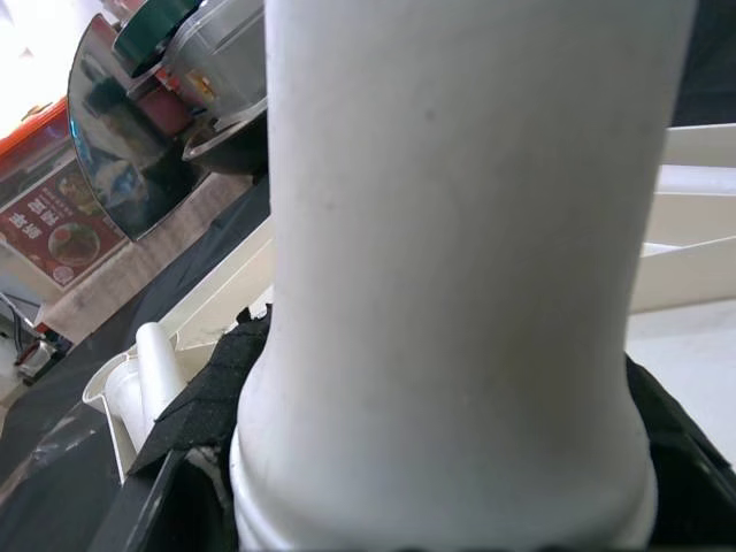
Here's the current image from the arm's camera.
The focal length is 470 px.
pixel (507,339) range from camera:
2.2 inches
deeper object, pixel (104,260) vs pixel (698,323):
pixel (104,260)
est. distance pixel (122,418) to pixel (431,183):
15.7 inches
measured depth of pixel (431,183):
1.9 inches
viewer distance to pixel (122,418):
14.5 inches
